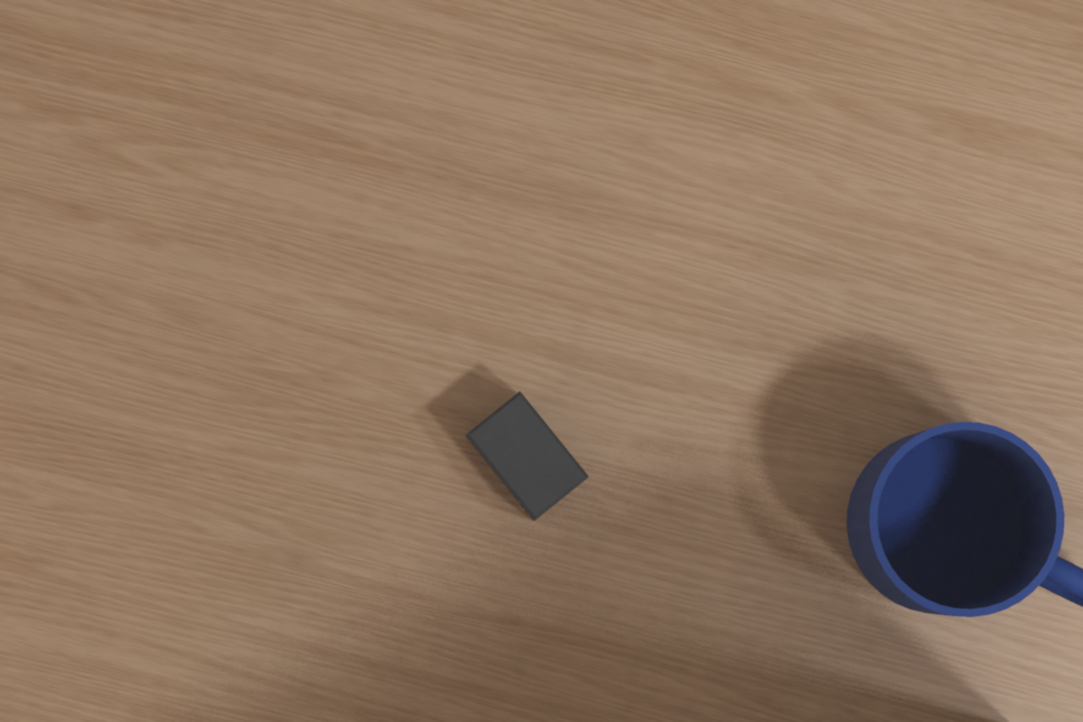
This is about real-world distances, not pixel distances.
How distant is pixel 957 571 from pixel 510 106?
0.836ft

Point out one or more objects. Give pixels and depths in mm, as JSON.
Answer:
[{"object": "block", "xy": [526, 456], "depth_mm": 1373}]

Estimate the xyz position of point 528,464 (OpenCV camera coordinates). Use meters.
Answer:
(-0.005, 0.040, 1.373)

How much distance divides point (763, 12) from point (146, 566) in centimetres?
32.9

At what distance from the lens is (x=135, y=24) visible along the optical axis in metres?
1.414

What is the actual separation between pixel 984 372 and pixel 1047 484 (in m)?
0.098

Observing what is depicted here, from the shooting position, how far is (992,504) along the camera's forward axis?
4.601ft

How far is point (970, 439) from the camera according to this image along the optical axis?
137.7 cm

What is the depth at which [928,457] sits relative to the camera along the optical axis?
1.403 metres

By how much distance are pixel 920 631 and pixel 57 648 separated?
34.0cm

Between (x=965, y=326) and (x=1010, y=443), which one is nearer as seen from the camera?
(x=1010, y=443)

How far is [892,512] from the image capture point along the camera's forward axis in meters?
1.402

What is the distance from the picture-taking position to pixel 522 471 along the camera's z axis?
1.373 meters

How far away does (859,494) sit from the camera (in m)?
1.370

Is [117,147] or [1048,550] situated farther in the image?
[117,147]

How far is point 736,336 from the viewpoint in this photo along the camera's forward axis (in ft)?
4.624

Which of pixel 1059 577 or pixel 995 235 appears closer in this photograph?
pixel 1059 577

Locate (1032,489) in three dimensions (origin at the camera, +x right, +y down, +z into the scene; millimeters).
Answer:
(188, 49, 1361)
